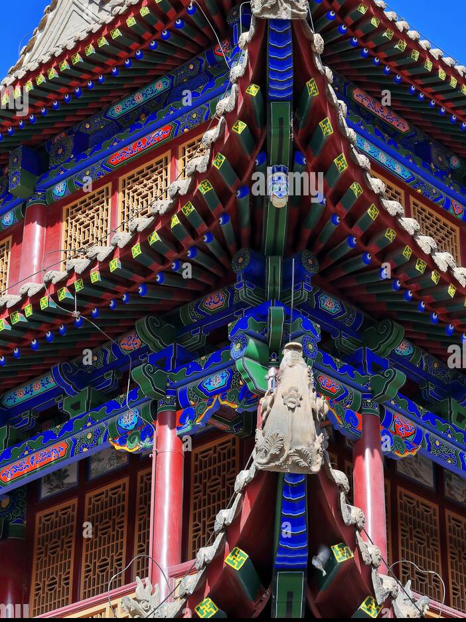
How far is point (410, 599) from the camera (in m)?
11.766
